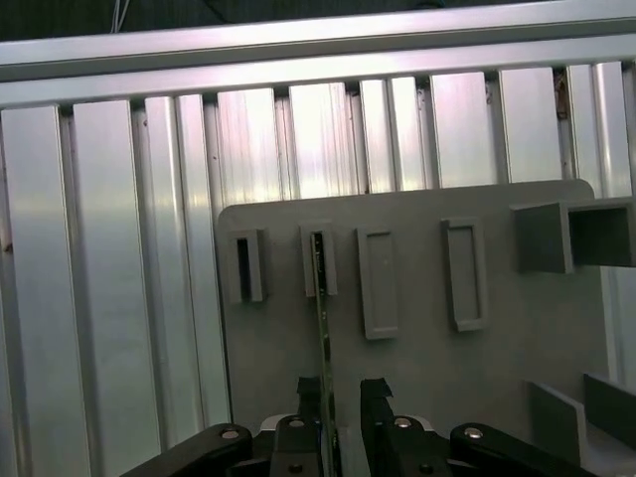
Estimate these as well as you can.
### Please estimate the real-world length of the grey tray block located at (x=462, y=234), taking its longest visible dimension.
Roughly 5.7 cm at its longest.

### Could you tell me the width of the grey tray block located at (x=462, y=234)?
roughly 2.1 cm

